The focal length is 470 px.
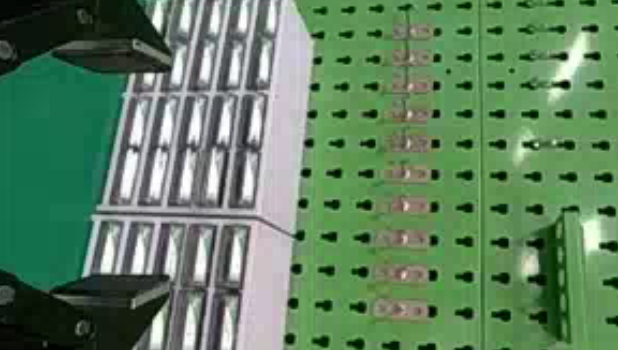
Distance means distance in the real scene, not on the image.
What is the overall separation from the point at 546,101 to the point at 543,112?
1.8 cm

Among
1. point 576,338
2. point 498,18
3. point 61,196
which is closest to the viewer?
point 576,338

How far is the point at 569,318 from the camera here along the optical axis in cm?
51.7

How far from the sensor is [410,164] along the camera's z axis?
699 mm

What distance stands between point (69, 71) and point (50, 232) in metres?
0.191

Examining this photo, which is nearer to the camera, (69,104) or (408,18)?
(69,104)

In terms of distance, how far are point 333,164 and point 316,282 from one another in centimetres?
18.3

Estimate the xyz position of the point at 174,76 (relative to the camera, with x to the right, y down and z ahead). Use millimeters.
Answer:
(-182, -136, 667)

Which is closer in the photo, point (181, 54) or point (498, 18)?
point (181, 54)

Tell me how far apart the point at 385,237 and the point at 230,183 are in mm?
239

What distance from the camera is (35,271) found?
0.551 metres

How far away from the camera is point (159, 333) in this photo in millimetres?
555

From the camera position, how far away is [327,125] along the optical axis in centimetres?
75.4

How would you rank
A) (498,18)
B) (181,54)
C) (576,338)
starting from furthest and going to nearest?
(498,18), (181,54), (576,338)

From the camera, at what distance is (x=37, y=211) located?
0.551 m

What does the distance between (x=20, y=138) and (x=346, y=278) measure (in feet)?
1.413

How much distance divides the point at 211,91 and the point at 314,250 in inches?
10.63

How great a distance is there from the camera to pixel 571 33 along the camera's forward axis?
2.262 feet

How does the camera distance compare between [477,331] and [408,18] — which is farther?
[408,18]

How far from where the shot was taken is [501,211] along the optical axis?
2.173 feet

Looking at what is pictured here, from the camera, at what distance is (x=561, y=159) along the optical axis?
0.641 meters

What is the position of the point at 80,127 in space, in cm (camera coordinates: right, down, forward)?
(-27.9, -5.8, 61.0)

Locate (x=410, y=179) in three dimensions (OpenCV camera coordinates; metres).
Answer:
(0.156, 0.007, 0.691)
